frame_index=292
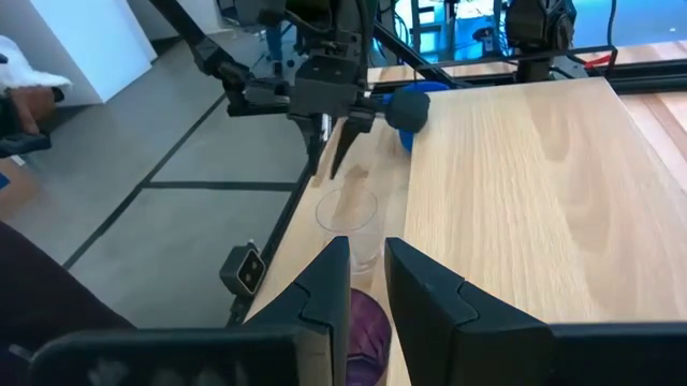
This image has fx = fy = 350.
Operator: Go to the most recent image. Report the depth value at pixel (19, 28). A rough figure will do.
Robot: 10ft
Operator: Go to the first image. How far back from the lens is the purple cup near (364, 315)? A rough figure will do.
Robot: 1ft
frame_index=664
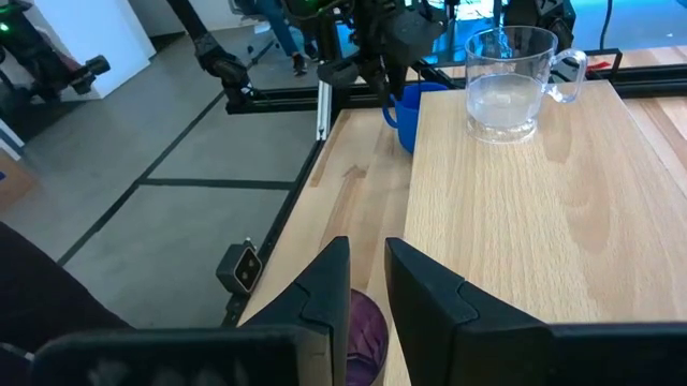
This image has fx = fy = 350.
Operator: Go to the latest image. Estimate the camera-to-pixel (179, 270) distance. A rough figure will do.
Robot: 5ft
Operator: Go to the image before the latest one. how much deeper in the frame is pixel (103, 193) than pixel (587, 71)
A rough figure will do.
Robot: 6ft
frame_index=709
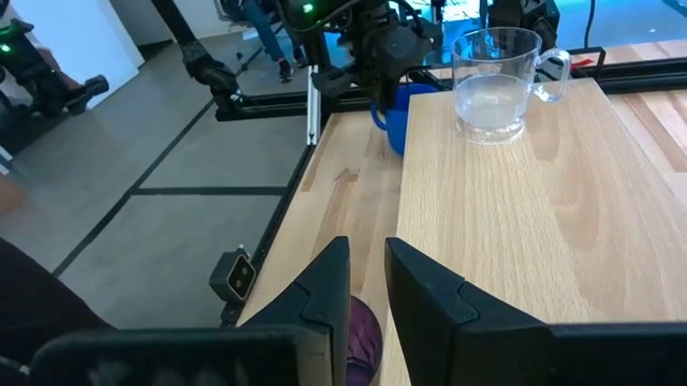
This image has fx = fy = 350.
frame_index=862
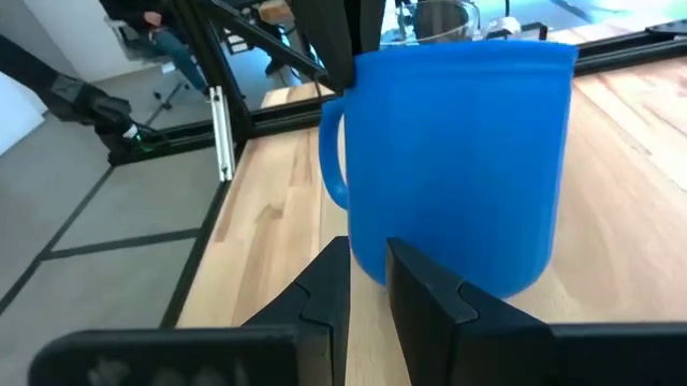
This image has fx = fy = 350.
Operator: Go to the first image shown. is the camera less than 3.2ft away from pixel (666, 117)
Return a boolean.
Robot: True
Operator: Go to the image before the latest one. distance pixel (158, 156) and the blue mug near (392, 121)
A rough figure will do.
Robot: 8ft
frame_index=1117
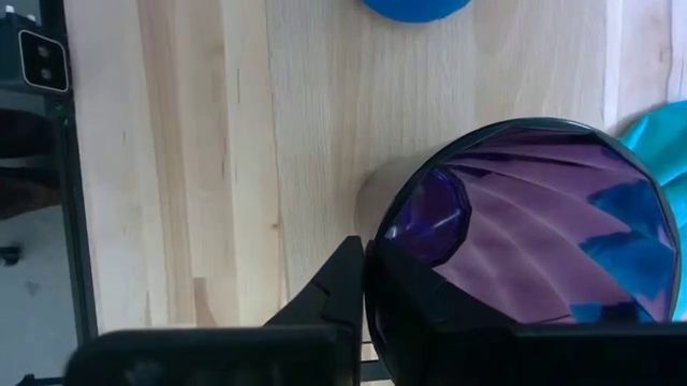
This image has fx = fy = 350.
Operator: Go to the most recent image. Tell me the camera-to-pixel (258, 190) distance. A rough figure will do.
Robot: 1ft
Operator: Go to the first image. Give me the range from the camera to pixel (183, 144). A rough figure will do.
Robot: 8ft
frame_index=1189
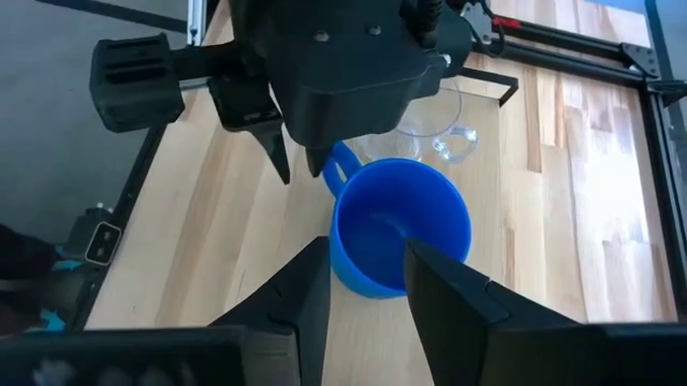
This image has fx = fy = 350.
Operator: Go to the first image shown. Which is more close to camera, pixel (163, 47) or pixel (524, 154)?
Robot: Pixel (524, 154)
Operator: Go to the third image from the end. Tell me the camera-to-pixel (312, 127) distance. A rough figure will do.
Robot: 2ft
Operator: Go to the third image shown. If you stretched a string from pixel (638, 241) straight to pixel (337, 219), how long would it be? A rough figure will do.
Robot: 1ft
